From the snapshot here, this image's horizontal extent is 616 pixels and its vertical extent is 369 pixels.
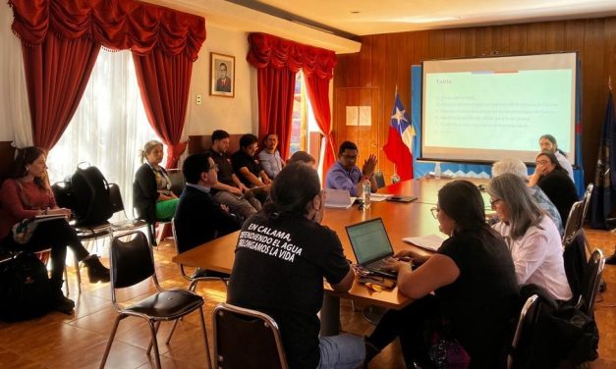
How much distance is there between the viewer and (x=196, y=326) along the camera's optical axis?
3.46 m

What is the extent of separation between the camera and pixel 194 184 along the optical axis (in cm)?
322

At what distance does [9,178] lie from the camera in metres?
3.85

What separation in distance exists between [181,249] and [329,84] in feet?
20.1

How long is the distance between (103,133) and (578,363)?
4.47 meters

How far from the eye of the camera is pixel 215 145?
5875mm

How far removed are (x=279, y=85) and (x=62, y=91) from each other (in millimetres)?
3291

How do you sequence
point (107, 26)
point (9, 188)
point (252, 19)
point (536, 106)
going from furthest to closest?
1. point (536, 106)
2. point (252, 19)
3. point (107, 26)
4. point (9, 188)

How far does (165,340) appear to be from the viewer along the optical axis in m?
3.23

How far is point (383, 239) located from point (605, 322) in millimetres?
2122

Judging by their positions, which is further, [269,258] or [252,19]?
[252,19]

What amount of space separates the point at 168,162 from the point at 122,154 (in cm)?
53

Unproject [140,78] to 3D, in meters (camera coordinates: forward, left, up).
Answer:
(5.16, 1.65, 1.06)

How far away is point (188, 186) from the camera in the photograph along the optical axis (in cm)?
322

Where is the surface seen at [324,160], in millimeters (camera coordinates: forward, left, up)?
(8695, -279, 402)

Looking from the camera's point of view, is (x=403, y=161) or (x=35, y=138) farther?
(x=403, y=161)

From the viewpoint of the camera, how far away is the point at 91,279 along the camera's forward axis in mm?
4250

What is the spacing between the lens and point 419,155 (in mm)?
8070

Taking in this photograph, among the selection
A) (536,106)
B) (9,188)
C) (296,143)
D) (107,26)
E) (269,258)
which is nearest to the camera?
(269,258)

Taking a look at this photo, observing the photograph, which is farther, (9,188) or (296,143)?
(296,143)

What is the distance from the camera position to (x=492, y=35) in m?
7.55

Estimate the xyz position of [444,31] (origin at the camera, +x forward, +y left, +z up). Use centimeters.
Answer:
(784, -205, 230)

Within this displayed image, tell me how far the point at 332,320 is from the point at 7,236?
8.43 feet
